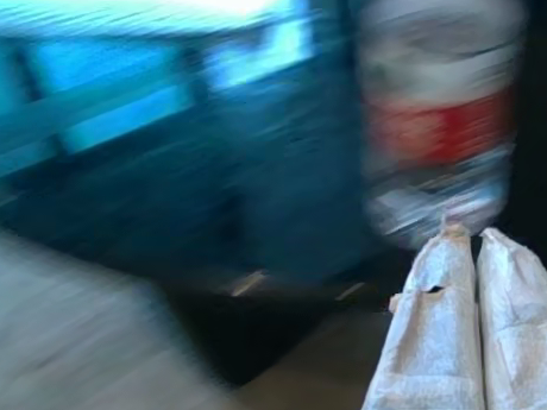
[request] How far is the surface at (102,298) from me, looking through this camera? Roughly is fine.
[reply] About 1012 millimetres
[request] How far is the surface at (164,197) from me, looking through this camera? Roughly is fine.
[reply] About 467 millimetres
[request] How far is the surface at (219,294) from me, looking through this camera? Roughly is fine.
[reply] About 413 millimetres
